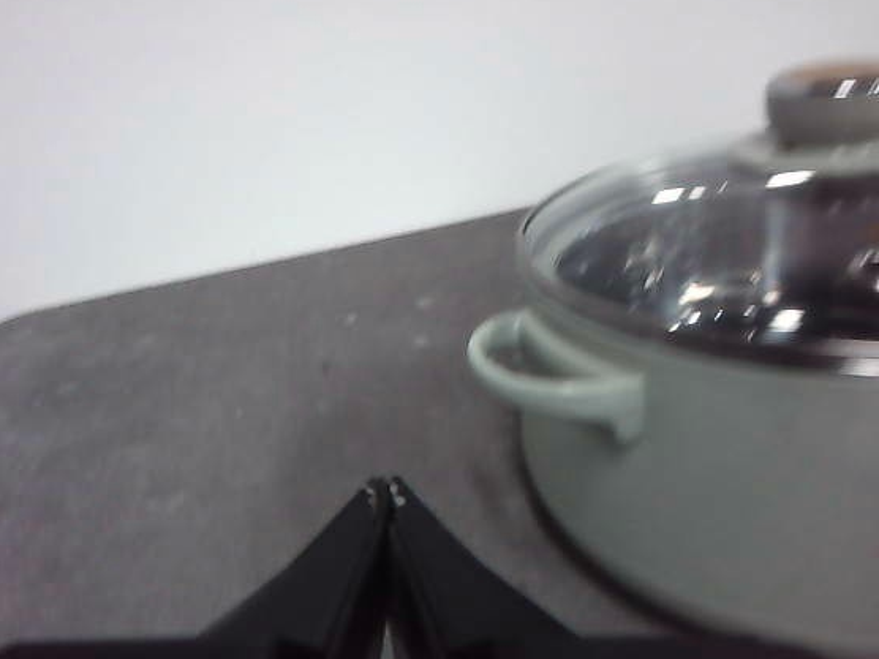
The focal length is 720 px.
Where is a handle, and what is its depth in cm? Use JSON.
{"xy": [603, 394], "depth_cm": 23.7}
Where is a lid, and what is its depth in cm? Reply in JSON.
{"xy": [737, 248], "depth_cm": 36.6}
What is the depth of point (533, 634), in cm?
7.9
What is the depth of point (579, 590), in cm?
31.8
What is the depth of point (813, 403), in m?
0.202
